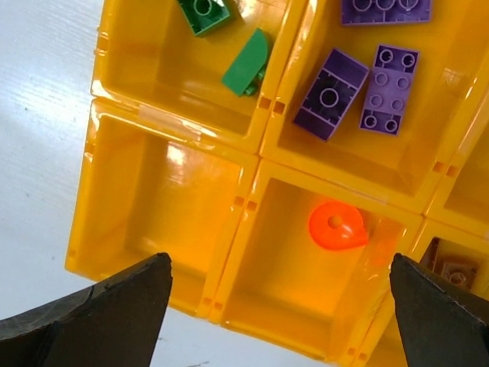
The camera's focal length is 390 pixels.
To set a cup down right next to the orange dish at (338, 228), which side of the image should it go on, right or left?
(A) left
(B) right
B

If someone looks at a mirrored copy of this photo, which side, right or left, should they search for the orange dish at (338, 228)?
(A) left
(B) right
A

